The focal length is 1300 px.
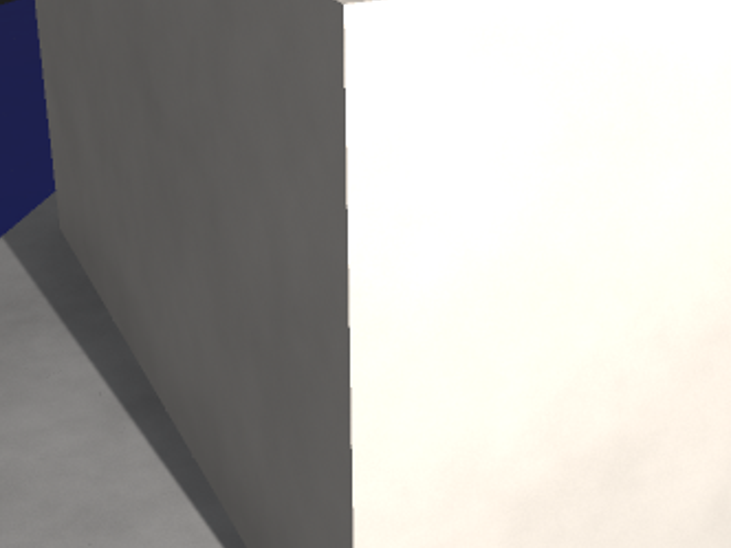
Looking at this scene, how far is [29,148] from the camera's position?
287.1 centimetres

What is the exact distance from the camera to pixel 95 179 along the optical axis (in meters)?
0.600

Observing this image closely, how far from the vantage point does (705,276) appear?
0.378 meters

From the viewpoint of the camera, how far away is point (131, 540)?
1.555 ft

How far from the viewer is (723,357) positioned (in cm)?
39.5
